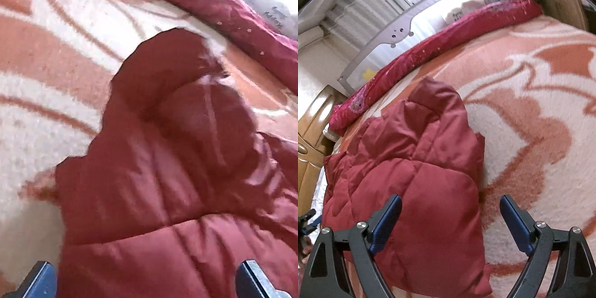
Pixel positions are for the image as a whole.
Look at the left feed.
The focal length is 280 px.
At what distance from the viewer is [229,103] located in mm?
204

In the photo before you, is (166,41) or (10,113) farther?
(10,113)

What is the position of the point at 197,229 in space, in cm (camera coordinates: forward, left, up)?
(15.2, -2.8, -4.6)

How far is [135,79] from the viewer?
0.646 feet

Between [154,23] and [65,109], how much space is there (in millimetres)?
366

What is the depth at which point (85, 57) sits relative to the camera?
35.3 centimetres

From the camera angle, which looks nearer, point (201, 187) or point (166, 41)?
point (201, 187)

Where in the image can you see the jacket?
[204, 219]

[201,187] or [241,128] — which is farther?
[241,128]

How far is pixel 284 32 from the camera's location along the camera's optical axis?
123.1cm

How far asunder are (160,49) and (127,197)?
0.387 feet

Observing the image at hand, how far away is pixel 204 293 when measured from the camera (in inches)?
4.95

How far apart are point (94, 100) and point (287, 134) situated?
464mm

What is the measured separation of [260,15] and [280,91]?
0.700m

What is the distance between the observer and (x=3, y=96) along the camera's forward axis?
24.7 centimetres

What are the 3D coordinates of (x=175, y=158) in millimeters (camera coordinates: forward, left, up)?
(182, -17, -6)

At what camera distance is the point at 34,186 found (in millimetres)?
214

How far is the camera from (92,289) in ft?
0.389
